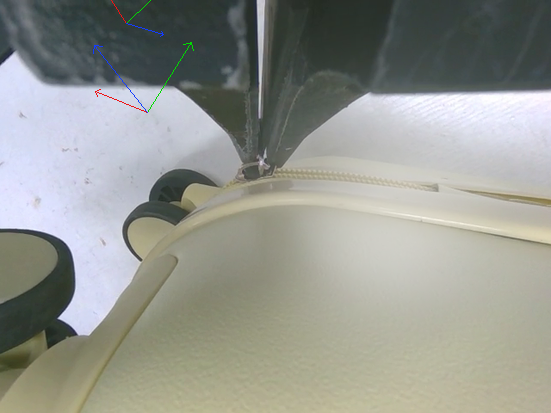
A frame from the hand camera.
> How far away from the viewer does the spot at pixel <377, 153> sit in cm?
Around 23.5 cm
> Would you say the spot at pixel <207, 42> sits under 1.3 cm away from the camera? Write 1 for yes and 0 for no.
0
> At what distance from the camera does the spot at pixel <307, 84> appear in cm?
Around 7.2 cm
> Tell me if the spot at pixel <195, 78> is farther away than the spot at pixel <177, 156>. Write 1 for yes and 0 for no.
0
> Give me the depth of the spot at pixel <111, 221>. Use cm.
Around 28.8 cm
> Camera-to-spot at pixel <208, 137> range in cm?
Around 25.1 cm
